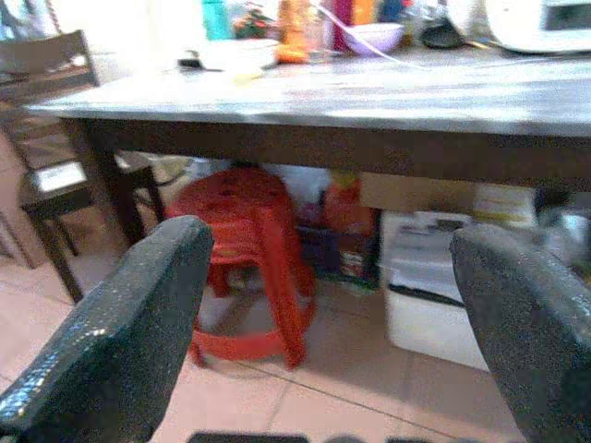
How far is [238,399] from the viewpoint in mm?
933

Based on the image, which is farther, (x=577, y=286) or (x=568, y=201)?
(x=568, y=201)

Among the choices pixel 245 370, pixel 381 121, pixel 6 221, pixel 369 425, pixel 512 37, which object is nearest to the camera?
pixel 381 121

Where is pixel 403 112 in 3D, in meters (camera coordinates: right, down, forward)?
(0.135, -0.131, 0.476)

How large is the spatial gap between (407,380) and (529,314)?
97.6cm

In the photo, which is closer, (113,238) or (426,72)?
(426,72)

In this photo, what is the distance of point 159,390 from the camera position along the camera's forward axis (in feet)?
0.238

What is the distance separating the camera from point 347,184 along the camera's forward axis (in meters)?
1.144

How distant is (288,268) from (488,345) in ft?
2.618

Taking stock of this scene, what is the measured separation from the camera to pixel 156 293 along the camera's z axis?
6.7 centimetres

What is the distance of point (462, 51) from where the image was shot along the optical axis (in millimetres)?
849

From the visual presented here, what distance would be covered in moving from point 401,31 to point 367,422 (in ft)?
3.015

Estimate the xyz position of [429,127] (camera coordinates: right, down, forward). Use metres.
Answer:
(0.161, -0.106, 0.454)

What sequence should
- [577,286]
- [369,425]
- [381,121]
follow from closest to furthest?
[577,286]
[381,121]
[369,425]

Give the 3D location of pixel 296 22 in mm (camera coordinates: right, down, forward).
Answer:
(1, -531, 1033)

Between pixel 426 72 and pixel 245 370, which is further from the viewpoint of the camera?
pixel 245 370

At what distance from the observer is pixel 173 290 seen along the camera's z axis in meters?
0.075

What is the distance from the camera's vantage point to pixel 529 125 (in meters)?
0.413

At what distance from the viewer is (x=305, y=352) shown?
1.010m

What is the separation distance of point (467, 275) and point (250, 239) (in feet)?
2.407

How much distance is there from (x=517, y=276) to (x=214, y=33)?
1134 mm

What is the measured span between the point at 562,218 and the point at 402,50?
23.37 inches

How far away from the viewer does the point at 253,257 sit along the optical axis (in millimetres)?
830
